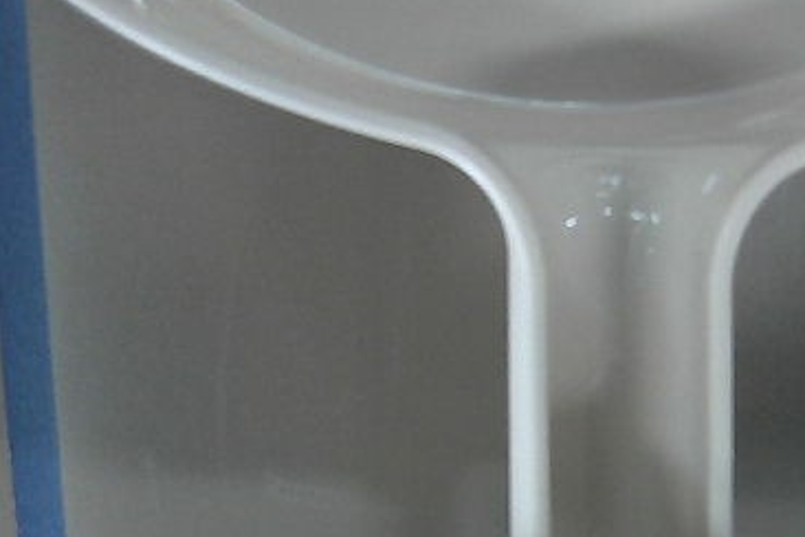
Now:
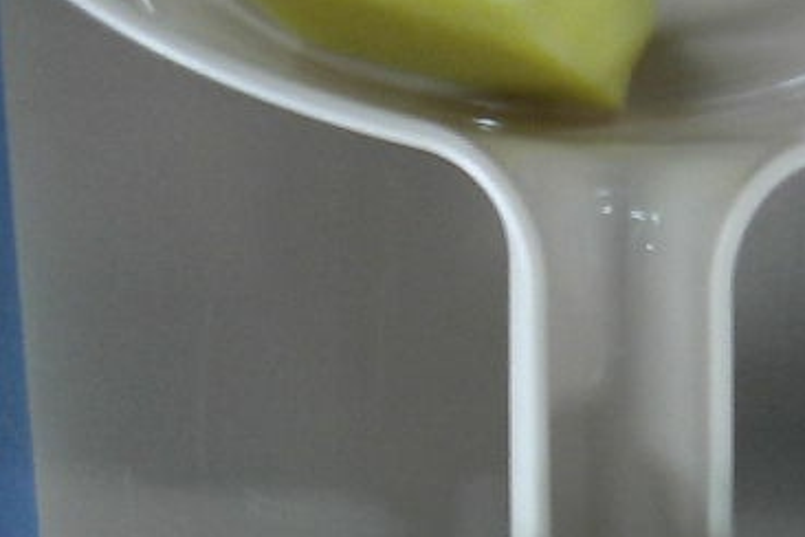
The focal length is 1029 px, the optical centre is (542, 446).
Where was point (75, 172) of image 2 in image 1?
[99, 163]
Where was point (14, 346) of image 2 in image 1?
[39, 333]
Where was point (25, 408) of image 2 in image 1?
[50, 393]
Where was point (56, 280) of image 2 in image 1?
[80, 269]
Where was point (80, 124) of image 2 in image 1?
[103, 116]
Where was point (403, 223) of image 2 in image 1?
[418, 212]
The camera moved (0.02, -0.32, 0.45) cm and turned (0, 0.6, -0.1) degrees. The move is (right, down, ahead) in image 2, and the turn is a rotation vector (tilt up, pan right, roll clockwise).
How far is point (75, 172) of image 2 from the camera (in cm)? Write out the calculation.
In image 1: (99, 163)
Lens distortion: small
Without the rotation = (99, 163) rotated by (0, -0.6, 0.1) degrees = (87, 161)
Disparity in x = 87 - 75 = 12 px
Pixels from centre = 87 - 542 = -455 px
Depth = (focal length × move right - pixels from centre × move ahead) / disparity = (1029 × 0.02 - (-455) × 0.45) / 12 = (20.58 - (-204.75)) / 12 = 225.33 / 12 = 18.8 cm
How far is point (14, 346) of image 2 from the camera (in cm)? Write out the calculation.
In image 1: (39, 333)
Lens distortion: small
Without the rotation = (39, 333) rotated by (0, -0.6, 0.1) degrees = (26, 332)
Disparity in y = 332 - 346 = -14 px
Pixels from centre = 332 - 446 = -114 px
Depth = (focal length × move down - pixels from centre × move ahead) / disparity = (1029 × (-0.32) - (-114) × 0.45) / (-14) = (-329.28 - (-51.3)) / (-14) = -277.98 / (-14) = 19.9 cm
